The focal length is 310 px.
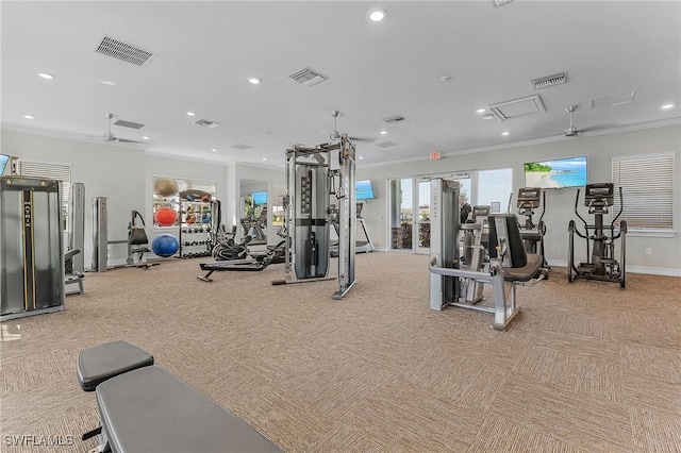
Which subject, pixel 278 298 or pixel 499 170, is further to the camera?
pixel 499 170

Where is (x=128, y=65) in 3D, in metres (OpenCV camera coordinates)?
(-2.53, -1.92, 3.72)

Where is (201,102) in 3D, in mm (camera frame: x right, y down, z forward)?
(-2215, -1977, 4977)

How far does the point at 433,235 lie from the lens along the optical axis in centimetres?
378

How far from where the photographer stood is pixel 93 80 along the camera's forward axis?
4105 mm

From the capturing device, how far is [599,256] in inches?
217

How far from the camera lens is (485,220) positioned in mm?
3434

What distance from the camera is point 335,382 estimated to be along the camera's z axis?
2.12 m

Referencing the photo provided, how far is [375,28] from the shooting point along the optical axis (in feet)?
9.91

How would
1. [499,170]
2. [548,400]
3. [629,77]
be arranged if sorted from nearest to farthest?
[548,400] → [629,77] → [499,170]

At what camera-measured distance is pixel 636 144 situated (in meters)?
6.09

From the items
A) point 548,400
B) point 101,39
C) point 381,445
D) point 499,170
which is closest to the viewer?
point 381,445

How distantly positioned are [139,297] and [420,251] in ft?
23.5

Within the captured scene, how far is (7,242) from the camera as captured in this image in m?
3.42

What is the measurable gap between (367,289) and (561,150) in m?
5.57

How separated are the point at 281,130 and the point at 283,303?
3899 mm

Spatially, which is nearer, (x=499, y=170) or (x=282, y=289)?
(x=282, y=289)

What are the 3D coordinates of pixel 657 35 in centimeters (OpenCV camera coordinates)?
(314, -190, 310)

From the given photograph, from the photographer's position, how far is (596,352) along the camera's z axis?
2.54m

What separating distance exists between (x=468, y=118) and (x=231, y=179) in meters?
7.28

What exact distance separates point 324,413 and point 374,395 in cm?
35

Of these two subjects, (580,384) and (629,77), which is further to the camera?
(629,77)

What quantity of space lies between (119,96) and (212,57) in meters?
2.12
